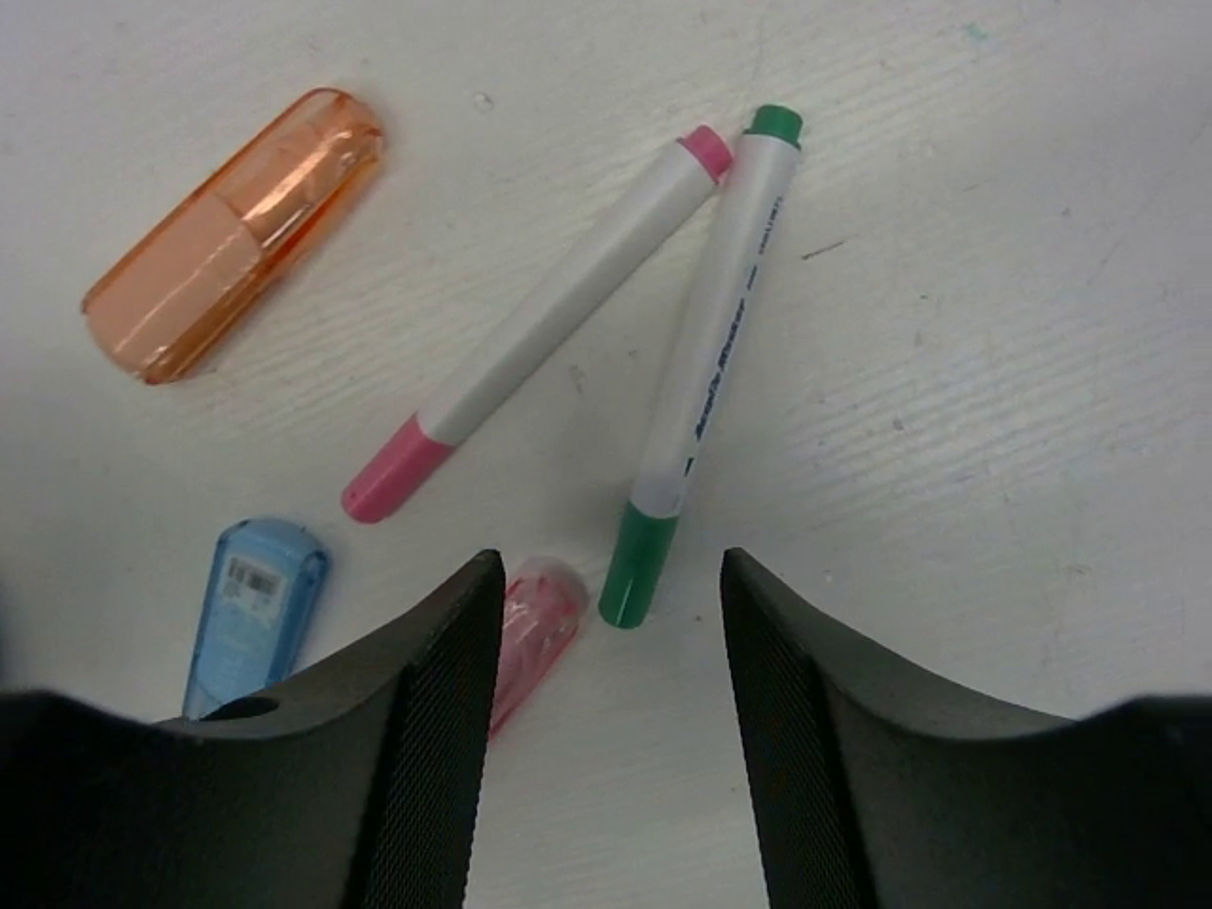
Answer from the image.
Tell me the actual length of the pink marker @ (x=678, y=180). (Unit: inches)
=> 5 in, roughly.
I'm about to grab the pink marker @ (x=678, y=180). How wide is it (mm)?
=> Somewhere near 13 mm.
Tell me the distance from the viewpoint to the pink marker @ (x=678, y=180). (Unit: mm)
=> It's roughly 163 mm from the lens.
